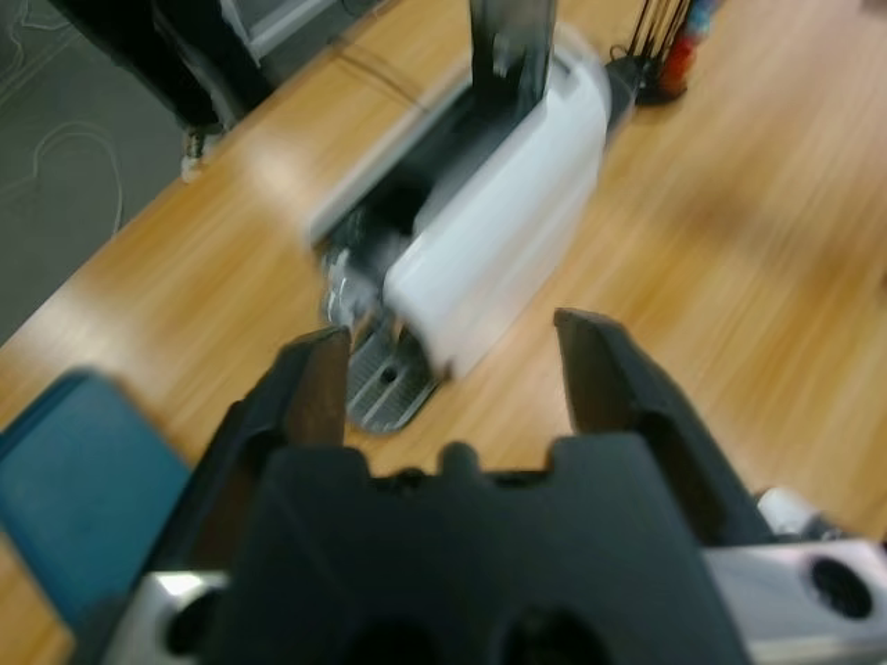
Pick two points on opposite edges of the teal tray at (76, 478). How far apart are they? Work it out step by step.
Actual span ~ 16.6 cm
Edges: (18, 551), (155, 428)
Span in the image = sqrt((155 - 18)**2 + (551 - 428)**2) = 184 px
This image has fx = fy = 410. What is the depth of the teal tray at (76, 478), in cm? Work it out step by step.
Depth = focal length * actual span / span in the image = 410 * 16.6 / 184 = 37.0 cm
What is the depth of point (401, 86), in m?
0.514
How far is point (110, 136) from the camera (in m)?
1.485
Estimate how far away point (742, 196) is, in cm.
45.1
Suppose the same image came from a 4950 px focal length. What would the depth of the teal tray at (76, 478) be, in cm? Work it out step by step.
Depth = focal length * actual span / span in the image = 4950 * 16.6 / 184 = 446.6 cm
